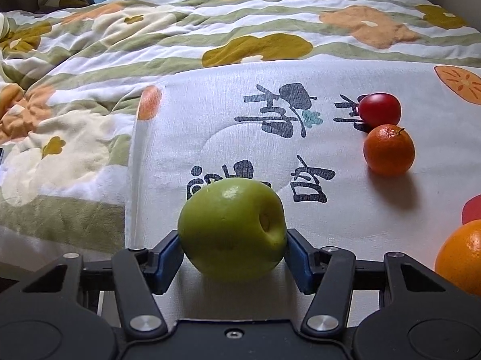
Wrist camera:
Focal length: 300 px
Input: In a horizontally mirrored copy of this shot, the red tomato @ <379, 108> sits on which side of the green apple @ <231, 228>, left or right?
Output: left
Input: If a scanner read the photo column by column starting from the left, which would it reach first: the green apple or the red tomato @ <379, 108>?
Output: the green apple
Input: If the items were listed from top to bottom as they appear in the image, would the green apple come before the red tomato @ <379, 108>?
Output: no
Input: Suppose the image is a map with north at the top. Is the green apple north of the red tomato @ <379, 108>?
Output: no
